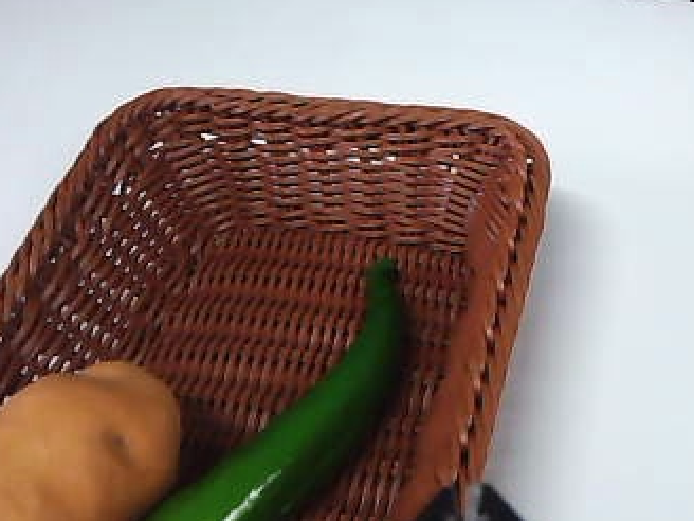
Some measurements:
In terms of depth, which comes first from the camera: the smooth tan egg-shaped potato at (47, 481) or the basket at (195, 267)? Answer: the smooth tan egg-shaped potato
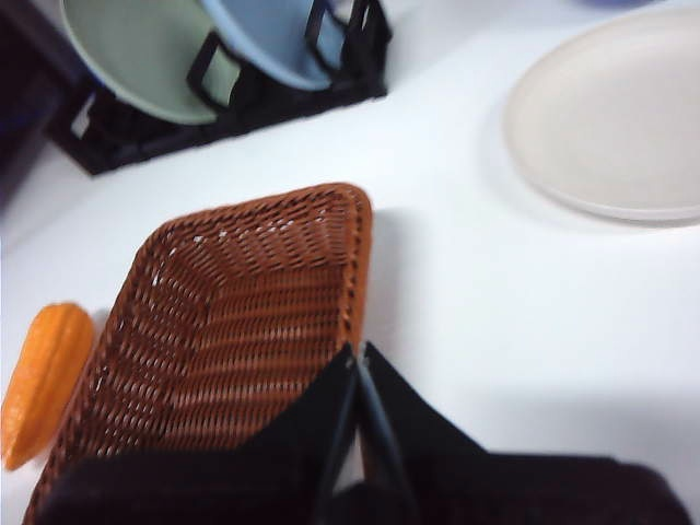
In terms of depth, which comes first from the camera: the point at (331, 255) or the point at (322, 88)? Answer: the point at (331, 255)
